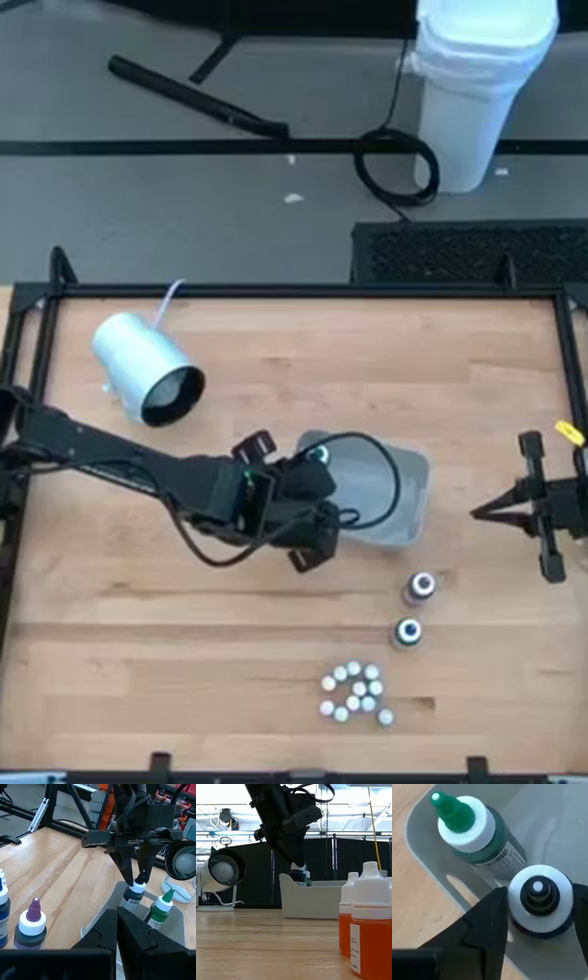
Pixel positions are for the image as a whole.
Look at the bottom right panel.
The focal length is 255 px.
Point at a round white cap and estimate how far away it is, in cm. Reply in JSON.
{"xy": [538, 898], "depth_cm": 9.7}
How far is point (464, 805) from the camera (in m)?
0.116
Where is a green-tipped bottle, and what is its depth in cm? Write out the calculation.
Pixel: (472, 833)
Endpoints: (455, 852), (497, 812)
Span in the image = √((497 - 455)² + (852 - 812)²) = 58 px
Real span ≈ 3.0 cm
Distance = focal length · real span / span in the image = 255 · 3.0 / 58 = 13.2 cm
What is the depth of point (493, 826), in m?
0.127
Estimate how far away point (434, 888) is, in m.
0.228
